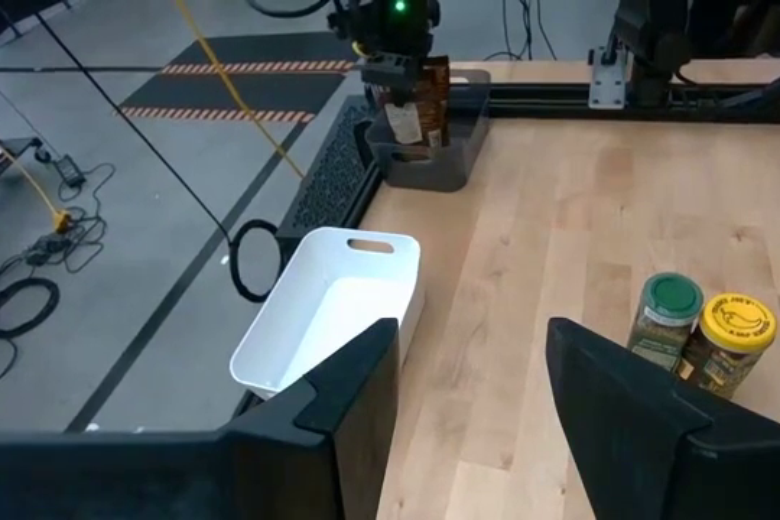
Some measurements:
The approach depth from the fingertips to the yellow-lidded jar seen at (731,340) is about 21 centimetres.
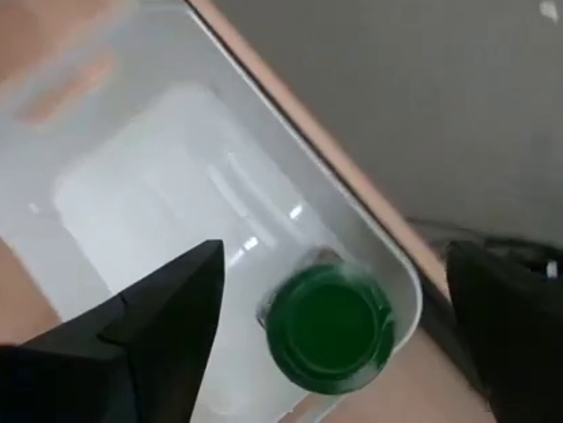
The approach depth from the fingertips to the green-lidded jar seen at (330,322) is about 3 centimetres.
